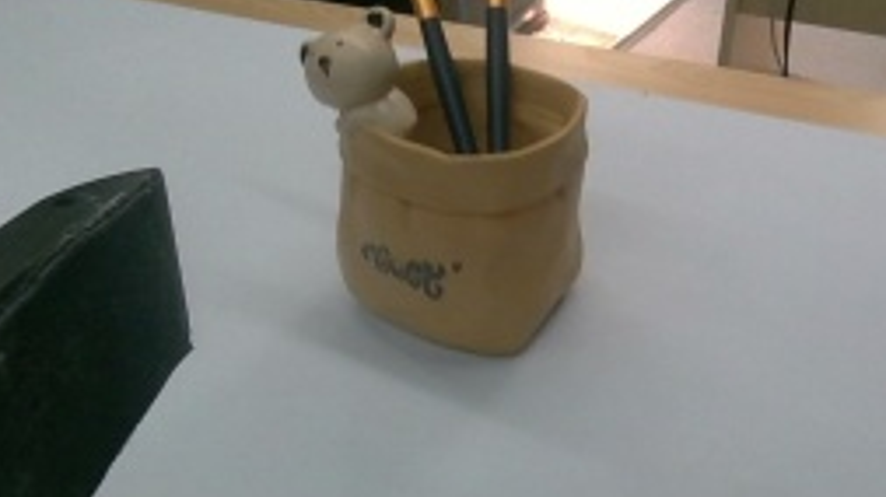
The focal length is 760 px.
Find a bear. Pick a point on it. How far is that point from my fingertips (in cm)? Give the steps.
Where the fingertips would meet: pixel (576, 263), depth ≈ 11.2 cm
Bear: pixel (351, 64), depth ≈ 21.8 cm
Ahead = object depth - fingertip depth = 21.8 - 11.2 = 10.6 cm
Right of the fingertips ≈ -5.6 cm
Down from the fingertips ≈ -5.1 cm
Distance = √(ahead² + right² + down²) = √(10.6² + (-5.6)² + (-5.1)²) = 13.0 cm
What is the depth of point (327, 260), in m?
0.30
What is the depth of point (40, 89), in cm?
44.8
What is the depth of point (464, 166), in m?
0.21
